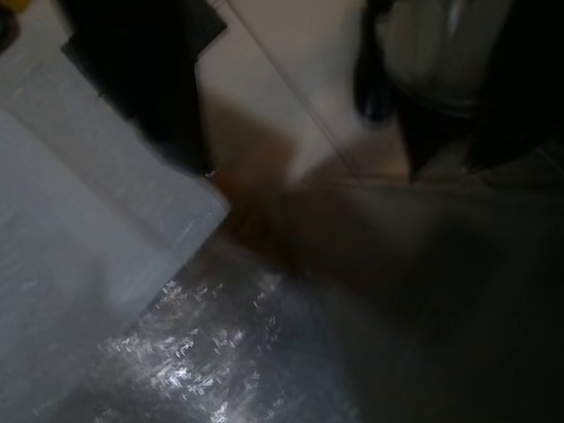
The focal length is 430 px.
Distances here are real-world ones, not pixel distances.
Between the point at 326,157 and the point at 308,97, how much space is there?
97mm

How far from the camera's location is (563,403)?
0.078 m

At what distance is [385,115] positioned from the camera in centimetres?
64.1

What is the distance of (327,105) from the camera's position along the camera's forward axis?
66.3 cm

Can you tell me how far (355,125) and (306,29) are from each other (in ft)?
0.535

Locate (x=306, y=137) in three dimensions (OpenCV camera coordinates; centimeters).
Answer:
(3.8, -11.7, 66.9)

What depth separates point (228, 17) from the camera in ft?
2.113

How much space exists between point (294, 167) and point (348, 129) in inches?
4.12

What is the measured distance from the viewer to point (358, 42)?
25.39 inches

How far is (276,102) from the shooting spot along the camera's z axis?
659mm

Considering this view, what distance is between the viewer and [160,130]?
0.091 m

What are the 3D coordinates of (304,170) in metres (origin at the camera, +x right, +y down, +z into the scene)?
(0.037, -0.065, 0.676)

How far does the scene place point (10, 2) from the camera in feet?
1.796

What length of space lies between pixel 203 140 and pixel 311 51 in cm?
59.8

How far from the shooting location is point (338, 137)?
0.670m

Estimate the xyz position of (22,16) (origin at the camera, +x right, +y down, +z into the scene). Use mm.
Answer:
(-339, -255, 567)
